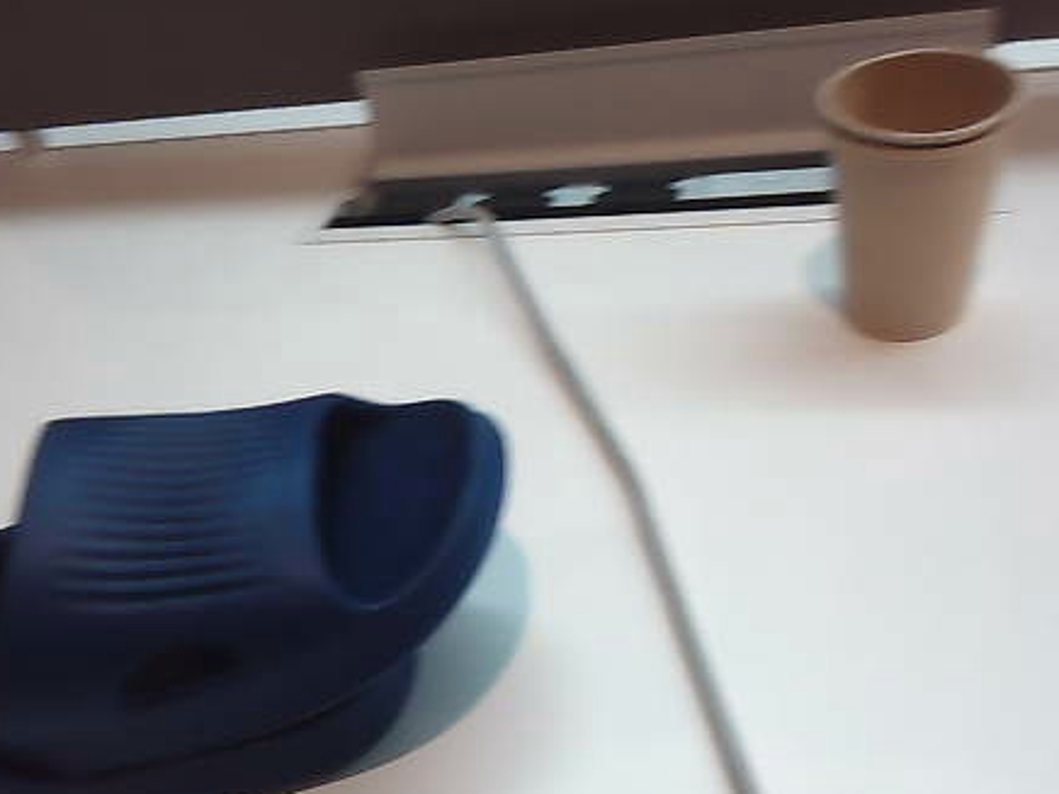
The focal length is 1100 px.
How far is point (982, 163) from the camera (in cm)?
42.0
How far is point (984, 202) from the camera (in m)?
0.439
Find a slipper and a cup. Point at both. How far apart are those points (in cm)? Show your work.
Slipper: at (197, 615), depth ≈ 32.3 cm
Cup: at (904, 98), depth ≈ 46.5 cm
Offset in the image plane ≈ 33.1 cm
Depth offset = 46.5 - 32.3 = 14.2 cm
Total distance = √(offset in the image plane² + depth offset²) = √(33.1² + 14.2²) = 36.0 cm
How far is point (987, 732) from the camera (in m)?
0.338
